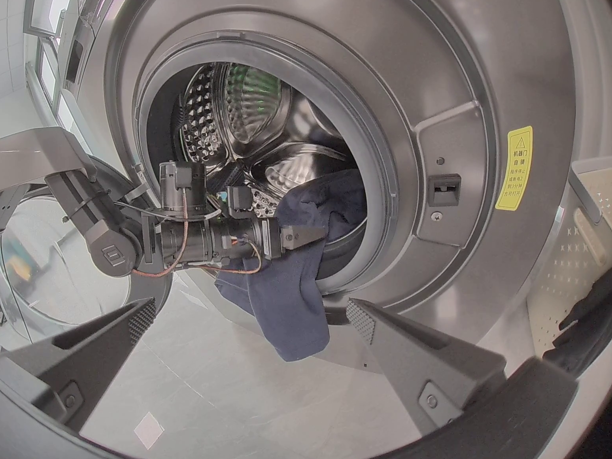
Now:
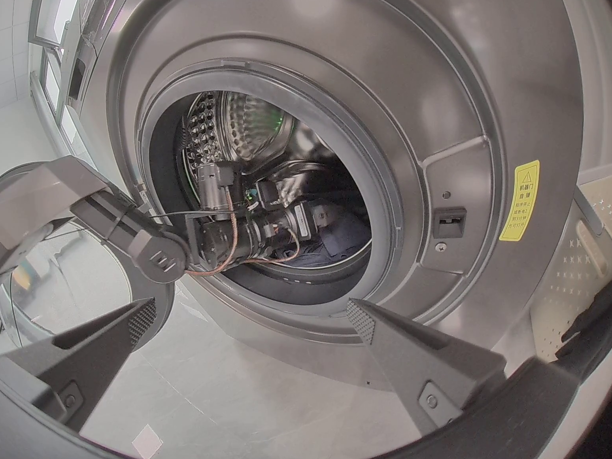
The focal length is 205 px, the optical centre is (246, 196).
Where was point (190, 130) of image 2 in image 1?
[187, 109]
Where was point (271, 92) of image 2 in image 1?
[265, 61]
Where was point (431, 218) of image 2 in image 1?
[426, 185]
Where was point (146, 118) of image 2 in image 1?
[144, 94]
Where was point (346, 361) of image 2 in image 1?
[343, 342]
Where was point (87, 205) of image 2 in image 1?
moved
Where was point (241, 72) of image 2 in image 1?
[236, 43]
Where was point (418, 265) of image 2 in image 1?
[415, 236]
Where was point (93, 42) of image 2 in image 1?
[91, 23]
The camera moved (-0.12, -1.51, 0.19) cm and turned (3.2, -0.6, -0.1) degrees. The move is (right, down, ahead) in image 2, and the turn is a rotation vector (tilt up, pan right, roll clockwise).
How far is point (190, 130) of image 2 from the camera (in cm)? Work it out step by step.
In image 1: (187, 109)
Lens distortion: too large to triangulate
Estimated depth ≈ 28.2 cm
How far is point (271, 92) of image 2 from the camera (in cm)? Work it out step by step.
In image 1: (265, 61)
Lens distortion: too large to triangulate
Estimated depth ≈ 12.1 cm
